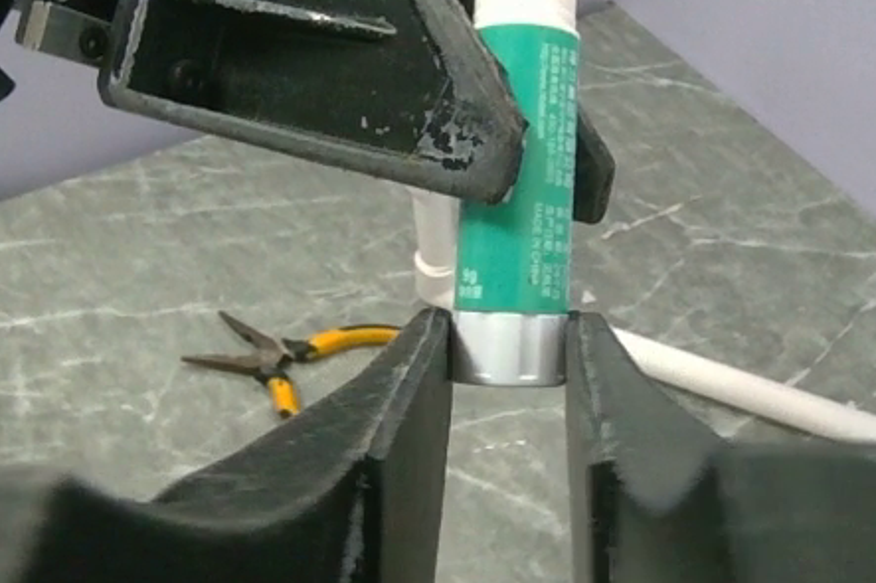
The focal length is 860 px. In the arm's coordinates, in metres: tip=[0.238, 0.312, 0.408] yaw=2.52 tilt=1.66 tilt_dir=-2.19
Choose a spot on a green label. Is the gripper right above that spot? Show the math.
Green label: pixel (515, 232)
Where the gripper would land: (512, 331)
Gap right in the image ≈ -0.001 m
Gap up in the image ≈ 0.004 m
Image right, in the arm's axes = (cos(yaw), sin(yaw)) = (cos(2.52), sin(2.52)) = (-0.813, 0.582)
Image up, in the arm's axes = (-sin(yaw), cos(yaw)) = (-0.582, -0.813)
Move = gap right × image right + gap up × image up = -0.001 × (-0.813, 0.582) + 0.004 × (-0.582, -0.813) = (-0.002, -0.004) m
Goal = tip + move = (0.238, 0.312) + (-0.002, -0.004) = (0.236, 0.308) m
Length of the move = √((-0.002)² + (-0.004)²) = 0.004 m
Lined up (within 0.02 m)? 0.004 < 0.02, so yes
